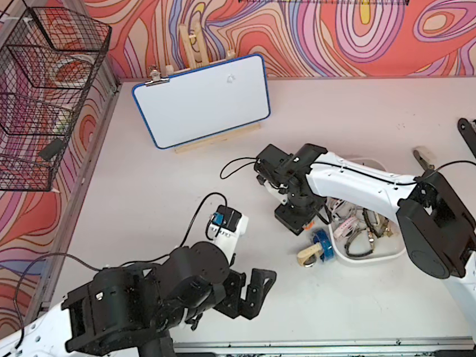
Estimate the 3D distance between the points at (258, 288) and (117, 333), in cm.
20.1
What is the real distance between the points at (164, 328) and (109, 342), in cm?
7.1
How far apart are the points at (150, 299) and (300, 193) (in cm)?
30.0
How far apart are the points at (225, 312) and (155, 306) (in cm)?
13.5
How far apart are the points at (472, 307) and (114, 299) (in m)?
0.490
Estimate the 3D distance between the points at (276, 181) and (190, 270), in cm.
32.3
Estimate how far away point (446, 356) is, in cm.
76.4
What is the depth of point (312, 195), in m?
0.702
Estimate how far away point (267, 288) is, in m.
0.643
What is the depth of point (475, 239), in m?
0.593
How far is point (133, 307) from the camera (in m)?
0.479
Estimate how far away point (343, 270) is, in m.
0.882
